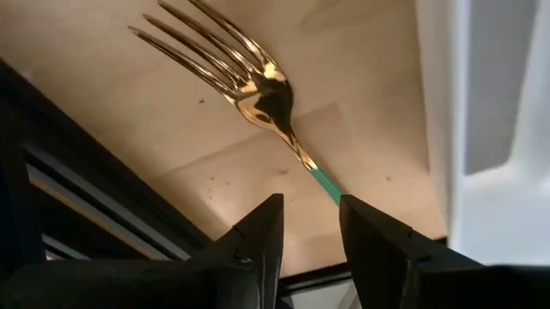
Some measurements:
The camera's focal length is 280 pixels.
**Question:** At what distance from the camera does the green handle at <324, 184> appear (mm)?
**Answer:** 155

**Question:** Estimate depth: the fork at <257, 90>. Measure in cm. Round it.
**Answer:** 12

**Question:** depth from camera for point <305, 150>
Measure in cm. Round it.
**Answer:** 14

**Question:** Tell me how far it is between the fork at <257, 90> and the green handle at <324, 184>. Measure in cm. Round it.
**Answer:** 7

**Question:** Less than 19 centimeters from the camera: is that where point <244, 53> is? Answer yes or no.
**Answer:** Yes

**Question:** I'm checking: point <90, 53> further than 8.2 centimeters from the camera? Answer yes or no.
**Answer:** Yes

